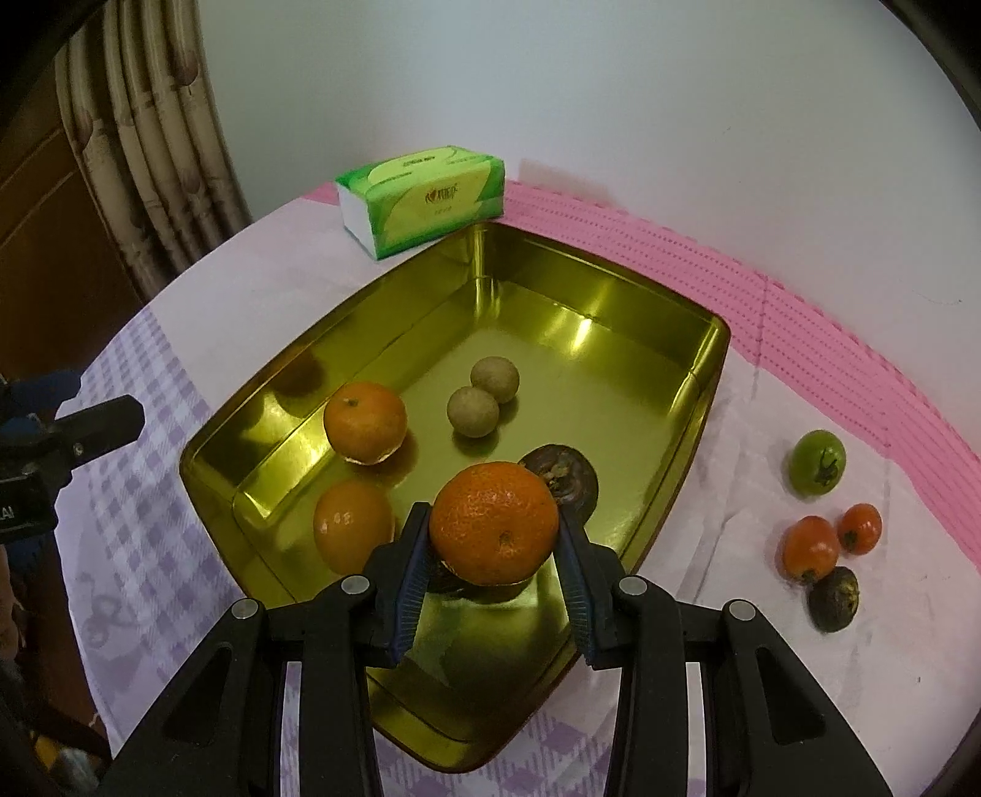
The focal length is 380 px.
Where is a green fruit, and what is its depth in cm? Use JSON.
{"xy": [817, 461], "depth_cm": 14.7}
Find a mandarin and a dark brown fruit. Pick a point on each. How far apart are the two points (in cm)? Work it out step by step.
Mandarin: at (494, 522), depth ≈ 10.0 cm
Dark brown fruit: at (577, 479), depth ≈ 15.0 cm
Gap in the image plane ≈ 3.4 cm
Depth gap = 15.0 - 10.0 = 5.0 cm
Straight-line distance = sqrt(gap in the image plane^2 + depth gap^2) = sqrt(3.4^2 + 5.0^2) = 6.0 cm
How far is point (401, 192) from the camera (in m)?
0.256
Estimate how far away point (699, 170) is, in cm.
26.4
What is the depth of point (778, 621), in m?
0.126
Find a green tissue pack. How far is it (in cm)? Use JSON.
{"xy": [423, 197], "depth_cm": 27.1}
